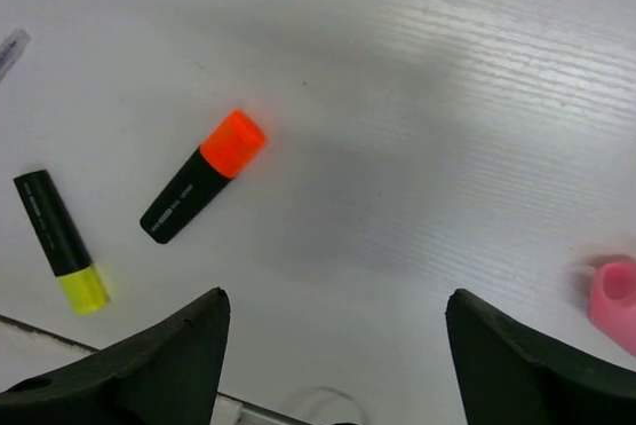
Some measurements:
1. Distance from the orange-capped highlighter near column 237, row 140 to the yellow-capped highlighter near column 64, row 249? Measure in inches. Reply in plain English.
As the crow flies, the yellow-capped highlighter near column 64, row 249 to the orange-capped highlighter near column 237, row 140 is 6.2 inches.
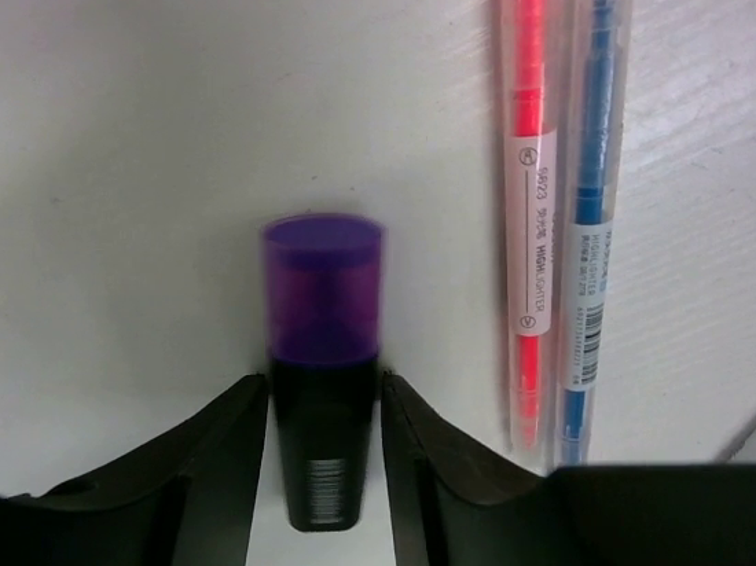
2. Distance from the purple-capped highlighter near column 320, row 256 to the blue pen near column 602, row 14? Measure in inches. Reply in plain English.
As the crow flies, the blue pen near column 602, row 14 to the purple-capped highlighter near column 320, row 256 is 2.7 inches.
